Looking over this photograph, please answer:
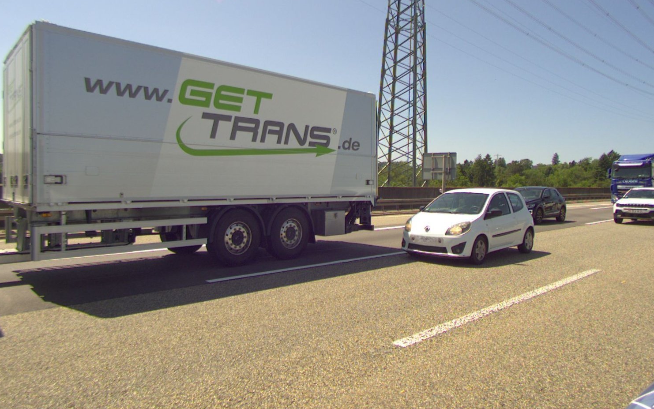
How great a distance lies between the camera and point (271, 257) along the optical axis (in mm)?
9150

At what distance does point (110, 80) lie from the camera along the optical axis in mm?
6167

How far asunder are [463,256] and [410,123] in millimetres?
56923

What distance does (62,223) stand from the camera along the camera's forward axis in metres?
6.91

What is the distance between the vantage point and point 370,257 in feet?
30.3

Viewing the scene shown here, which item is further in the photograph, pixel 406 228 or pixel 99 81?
pixel 406 228

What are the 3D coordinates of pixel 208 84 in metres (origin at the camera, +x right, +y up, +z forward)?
(-2.06, 2.02, 7.43)

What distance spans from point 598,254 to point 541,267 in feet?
8.84

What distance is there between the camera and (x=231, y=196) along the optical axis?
307 inches

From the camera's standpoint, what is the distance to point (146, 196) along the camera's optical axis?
6.70 m

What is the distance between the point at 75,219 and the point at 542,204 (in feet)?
57.5

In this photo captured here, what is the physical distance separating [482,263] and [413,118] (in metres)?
56.6

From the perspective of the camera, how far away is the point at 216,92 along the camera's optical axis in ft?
24.8

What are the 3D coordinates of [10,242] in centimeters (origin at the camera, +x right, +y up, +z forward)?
(-559, -65, 739)

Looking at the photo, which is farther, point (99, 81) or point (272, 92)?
point (272, 92)

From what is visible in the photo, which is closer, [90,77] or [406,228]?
[90,77]

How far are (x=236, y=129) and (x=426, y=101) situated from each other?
6376 cm

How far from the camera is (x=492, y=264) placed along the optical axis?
8.75m

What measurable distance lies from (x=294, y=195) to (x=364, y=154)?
237 cm

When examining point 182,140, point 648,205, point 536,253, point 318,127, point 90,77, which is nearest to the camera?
point 90,77

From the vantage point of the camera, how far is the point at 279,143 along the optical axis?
8.76 meters

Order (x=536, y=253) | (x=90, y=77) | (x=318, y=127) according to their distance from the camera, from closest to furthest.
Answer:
(x=90, y=77)
(x=318, y=127)
(x=536, y=253)

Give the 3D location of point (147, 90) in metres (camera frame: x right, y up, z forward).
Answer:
(-2.83, 1.73, 6.65)
